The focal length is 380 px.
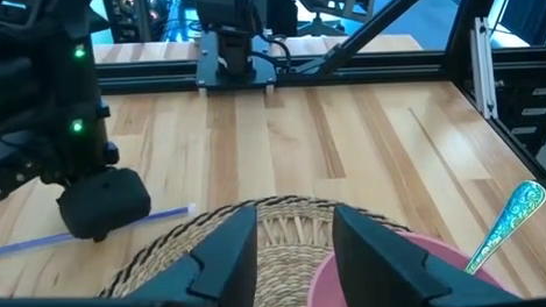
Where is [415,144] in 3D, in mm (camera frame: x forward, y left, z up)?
(520, -194, 12)

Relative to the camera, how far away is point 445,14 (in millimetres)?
2884

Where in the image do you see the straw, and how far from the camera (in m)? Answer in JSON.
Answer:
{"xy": [16, 249], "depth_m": 0.383}

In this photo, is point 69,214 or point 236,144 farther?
point 236,144

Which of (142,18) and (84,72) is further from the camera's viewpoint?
(142,18)

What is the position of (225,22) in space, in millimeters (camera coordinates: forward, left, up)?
(532, 68, 185)

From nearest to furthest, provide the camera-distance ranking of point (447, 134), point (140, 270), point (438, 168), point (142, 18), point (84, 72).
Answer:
point (84, 72)
point (140, 270)
point (438, 168)
point (447, 134)
point (142, 18)

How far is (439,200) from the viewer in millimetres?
443

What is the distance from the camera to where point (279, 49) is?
0.70 metres

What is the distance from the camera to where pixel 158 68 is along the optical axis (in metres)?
0.65

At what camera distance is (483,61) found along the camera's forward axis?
0.58 metres

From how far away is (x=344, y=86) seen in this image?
63.7 cm

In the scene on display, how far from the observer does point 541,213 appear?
42.9 cm

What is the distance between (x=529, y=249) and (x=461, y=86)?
32.5cm

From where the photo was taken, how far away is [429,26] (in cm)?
269.0

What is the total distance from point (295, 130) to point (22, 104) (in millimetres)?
351

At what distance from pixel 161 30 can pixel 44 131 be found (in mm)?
2237

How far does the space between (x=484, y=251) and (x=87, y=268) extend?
35.7 centimetres
